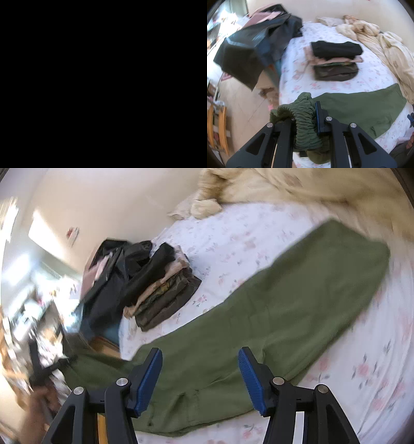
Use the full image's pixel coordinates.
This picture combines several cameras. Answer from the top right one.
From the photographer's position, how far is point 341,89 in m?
0.396

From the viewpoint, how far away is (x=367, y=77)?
0.441m

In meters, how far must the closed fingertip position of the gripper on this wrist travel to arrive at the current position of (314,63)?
0.274

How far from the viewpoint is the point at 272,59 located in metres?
0.275

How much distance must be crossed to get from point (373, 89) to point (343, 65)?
25.4 centimetres

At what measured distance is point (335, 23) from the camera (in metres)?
0.963

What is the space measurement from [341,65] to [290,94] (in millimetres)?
312

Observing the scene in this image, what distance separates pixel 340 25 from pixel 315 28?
33.8cm

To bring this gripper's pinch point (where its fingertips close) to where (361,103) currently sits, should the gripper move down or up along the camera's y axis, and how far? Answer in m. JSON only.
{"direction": "down", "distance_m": 0.064}

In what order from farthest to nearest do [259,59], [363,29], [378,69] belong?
1. [363,29]
2. [378,69]
3. [259,59]

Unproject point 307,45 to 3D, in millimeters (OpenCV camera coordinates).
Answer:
(-33, -319, 615)

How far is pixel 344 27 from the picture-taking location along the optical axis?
733mm

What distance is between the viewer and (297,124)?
73 mm

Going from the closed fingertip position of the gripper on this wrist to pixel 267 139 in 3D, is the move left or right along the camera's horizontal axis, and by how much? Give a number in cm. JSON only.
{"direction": "left", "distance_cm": 3.7}

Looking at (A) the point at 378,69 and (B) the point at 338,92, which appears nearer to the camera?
(B) the point at 338,92

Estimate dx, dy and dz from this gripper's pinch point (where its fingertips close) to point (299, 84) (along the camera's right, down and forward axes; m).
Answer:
(-0.058, -0.027, 0.269)

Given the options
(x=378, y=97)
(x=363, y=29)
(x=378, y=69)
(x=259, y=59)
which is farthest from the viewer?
(x=363, y=29)

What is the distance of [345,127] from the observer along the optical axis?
6.8cm

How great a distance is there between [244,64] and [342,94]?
1.593 feet

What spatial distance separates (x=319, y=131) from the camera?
67mm

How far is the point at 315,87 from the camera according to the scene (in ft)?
1.302

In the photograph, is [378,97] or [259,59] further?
[378,97]

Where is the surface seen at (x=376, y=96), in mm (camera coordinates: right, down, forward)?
(389, 80, 346)

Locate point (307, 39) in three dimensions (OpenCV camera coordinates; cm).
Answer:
(-3.4, -40.8, 67.7)

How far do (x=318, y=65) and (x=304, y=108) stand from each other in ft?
1.048

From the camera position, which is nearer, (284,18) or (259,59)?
(259,59)

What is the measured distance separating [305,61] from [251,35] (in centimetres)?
36.7
